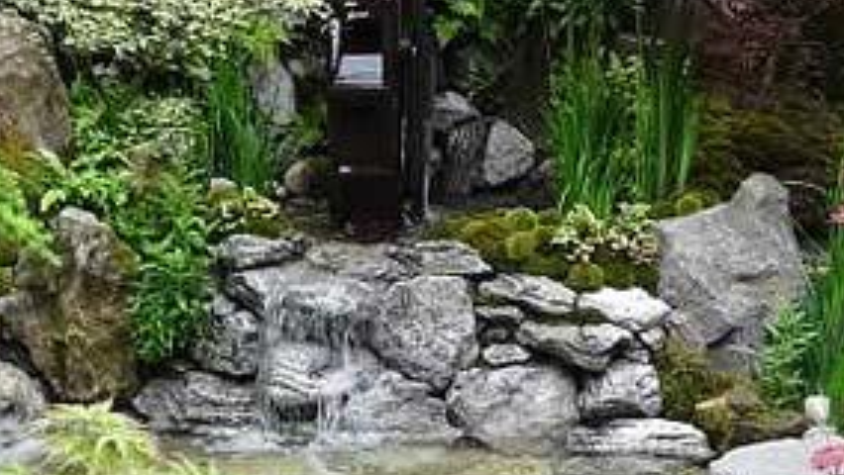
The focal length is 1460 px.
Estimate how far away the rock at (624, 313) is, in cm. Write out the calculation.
Edge pixels: (583, 293), (665, 325)
Real size ≈ 34.5 cm
Size in the image = √((665 - 583)² + (325 - 293)²) = 88 px
Depth = focal length · real size / size in the image = 1460 · 34.5 / 88 = 572.4 cm
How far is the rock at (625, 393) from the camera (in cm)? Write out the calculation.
Edge pixels: (578, 394), (662, 394)
Real size ≈ 31.6 cm
Size in the image = 662 - 578 = 84 px
Depth = focal length · real size / size in the image = 1460 · 31.6 / 84 = 549.2 cm
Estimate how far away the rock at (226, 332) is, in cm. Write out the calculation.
Edge pixels: (236, 303), (210, 373)
Real size ≈ 29.6 cm
Size in the image = √((236 - 210)² + (373 - 303)²) = 75 px
Depth = focal length · real size / size in the image = 1460 · 29.6 / 75 = 576.2 cm
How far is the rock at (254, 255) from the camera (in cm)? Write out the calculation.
Edge pixels: (214, 255), (305, 245)
Real size ≈ 37.0 cm
Size in the image = √((305 - 214)² + (255 - 245)²) = 92 px
Depth = focal length · real size / size in the image = 1460 · 37.0 / 92 = 587.2 cm
